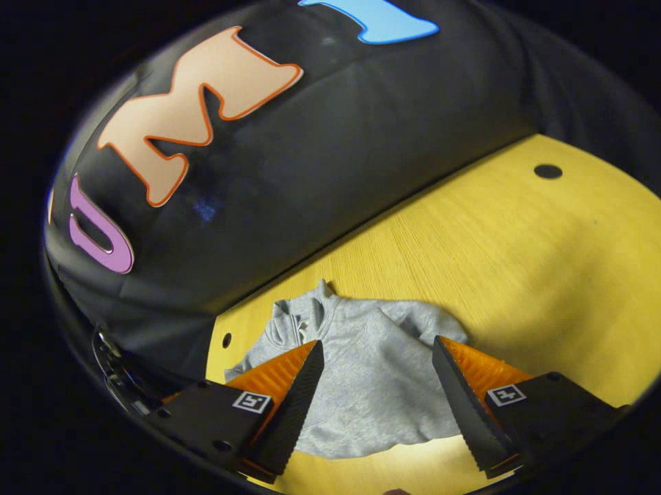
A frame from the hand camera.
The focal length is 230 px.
[INFO] the surface at [237, 159]/the surface at [218, 298] farther from lens: the surface at [218, 298]
[INFO] the surface at [494, 190]/the surface at [394, 93] farther from lens: the surface at [494, 190]
[INFO] the surface at [288, 366]/the surface at [265, 168] farther from lens: the surface at [265, 168]
[INFO] the surface at [403, 152] distance to camera: 30.2cm
[INFO] true distance the surface at [288, 366] to the surface at [237, 159]: 31.5cm
[INFO] Distance (the surface at [265, 168], the surface at [403, 152]): 21.2cm
